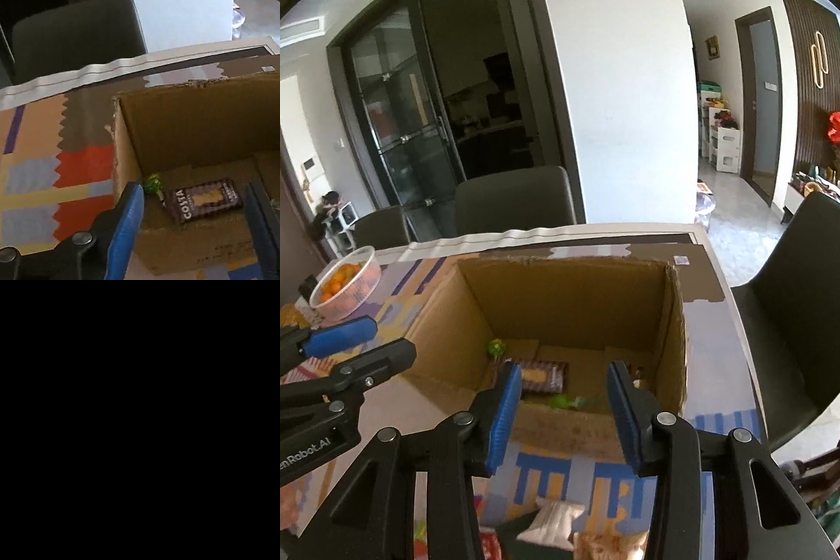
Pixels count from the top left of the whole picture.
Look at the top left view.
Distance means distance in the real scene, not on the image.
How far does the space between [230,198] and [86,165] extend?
0.722 ft

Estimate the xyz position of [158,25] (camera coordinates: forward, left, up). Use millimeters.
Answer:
(1287, -83, 588)

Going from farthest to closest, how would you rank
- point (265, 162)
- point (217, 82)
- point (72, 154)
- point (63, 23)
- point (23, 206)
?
point (63, 23), point (72, 154), point (23, 206), point (265, 162), point (217, 82)

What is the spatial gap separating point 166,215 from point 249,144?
0.463ft

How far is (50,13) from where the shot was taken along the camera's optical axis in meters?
0.63

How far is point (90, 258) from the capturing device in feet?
0.26

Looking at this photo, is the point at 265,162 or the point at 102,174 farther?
the point at 102,174

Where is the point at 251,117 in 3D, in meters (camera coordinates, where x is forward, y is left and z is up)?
(0.286, -0.129, 0.025)

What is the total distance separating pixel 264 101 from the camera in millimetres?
268

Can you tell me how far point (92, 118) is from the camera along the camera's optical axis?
0.47 m

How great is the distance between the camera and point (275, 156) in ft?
1.10

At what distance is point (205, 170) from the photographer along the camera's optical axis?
35.0 centimetres

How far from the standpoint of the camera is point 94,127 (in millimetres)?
456

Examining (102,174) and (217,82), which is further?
(102,174)

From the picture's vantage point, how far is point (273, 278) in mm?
66

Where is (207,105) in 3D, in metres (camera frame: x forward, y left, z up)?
(0.270, -0.071, 0.037)

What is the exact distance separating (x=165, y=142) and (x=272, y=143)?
15.0 centimetres

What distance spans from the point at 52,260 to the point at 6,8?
11.716 feet

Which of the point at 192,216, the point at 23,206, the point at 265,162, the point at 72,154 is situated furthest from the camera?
the point at 72,154

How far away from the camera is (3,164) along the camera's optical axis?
438 millimetres

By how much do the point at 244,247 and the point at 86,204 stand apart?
0.22 meters

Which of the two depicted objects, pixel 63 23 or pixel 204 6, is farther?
pixel 204 6

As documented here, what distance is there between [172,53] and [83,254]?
558 millimetres
